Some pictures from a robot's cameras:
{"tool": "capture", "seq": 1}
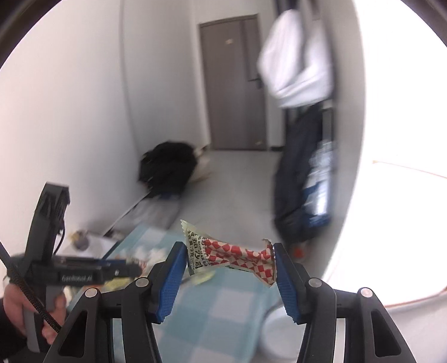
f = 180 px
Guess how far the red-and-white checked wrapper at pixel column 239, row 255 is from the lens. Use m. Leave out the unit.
0.11
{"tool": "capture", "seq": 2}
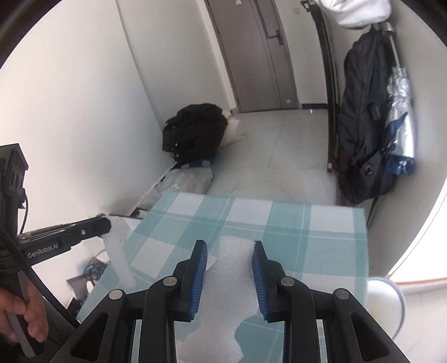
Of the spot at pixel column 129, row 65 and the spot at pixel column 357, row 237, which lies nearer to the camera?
spot at pixel column 357, row 237
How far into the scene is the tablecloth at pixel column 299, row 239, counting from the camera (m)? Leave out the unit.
0.25
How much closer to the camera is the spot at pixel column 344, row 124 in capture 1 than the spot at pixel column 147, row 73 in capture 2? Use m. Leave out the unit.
0.78
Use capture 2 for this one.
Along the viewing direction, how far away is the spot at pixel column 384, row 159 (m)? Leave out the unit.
0.29
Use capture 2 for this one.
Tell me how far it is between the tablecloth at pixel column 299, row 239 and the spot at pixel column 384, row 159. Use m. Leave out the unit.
0.28
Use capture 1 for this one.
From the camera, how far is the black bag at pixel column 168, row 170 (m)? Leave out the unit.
1.27
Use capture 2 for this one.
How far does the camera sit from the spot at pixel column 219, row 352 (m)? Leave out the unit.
0.08
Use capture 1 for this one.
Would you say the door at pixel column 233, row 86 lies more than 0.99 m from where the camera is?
Yes.
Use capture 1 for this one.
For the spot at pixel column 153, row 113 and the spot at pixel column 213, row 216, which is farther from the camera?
spot at pixel column 153, row 113
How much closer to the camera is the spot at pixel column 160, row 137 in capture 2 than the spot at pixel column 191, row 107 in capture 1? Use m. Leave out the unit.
0.96
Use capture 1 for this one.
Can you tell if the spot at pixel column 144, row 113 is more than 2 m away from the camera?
No.
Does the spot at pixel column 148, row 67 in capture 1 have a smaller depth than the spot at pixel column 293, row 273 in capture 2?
No.
